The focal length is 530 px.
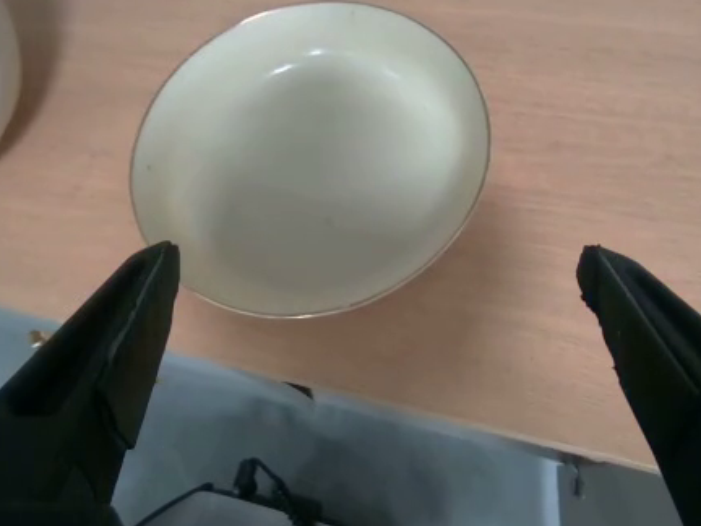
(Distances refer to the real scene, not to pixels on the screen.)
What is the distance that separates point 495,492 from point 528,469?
67 mm

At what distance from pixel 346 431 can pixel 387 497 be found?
0.427 feet

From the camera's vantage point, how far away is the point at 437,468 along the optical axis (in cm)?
89.7

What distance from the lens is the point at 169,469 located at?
3.136 ft

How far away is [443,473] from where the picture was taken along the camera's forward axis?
89.2 cm

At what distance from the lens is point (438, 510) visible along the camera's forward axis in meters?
0.871

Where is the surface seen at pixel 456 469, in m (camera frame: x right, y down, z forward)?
(0.181, 0.353, 0.892)

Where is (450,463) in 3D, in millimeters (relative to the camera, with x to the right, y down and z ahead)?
(171, 344, 897)

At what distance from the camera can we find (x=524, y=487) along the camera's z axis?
0.867m

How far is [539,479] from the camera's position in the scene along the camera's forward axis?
2.854ft

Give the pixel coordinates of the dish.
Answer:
(312, 159)

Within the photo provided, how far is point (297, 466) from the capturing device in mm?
926

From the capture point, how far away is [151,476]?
95.7 cm

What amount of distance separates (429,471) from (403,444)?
6.2cm
